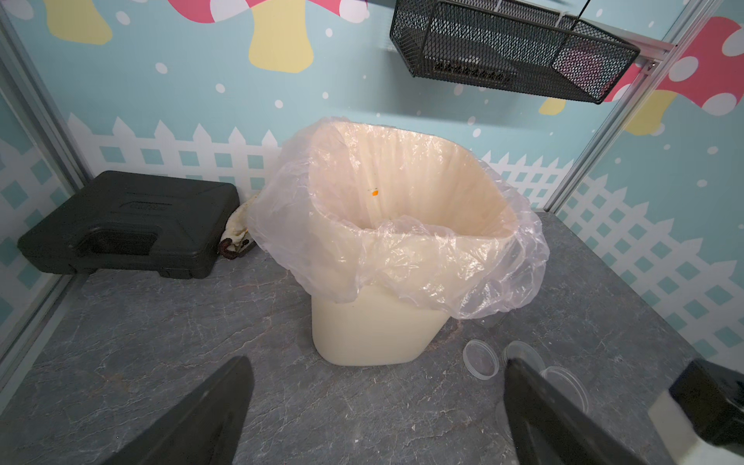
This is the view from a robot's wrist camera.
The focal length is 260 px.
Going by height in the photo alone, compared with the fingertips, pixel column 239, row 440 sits lower.
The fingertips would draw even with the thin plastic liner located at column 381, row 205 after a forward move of 33 centimeters.
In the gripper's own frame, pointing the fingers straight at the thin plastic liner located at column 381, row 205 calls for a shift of 1 centimeter to the right and 8 centimeters down.
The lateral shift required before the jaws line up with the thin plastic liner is 1 centimeter right.
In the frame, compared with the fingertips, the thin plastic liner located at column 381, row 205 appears higher.
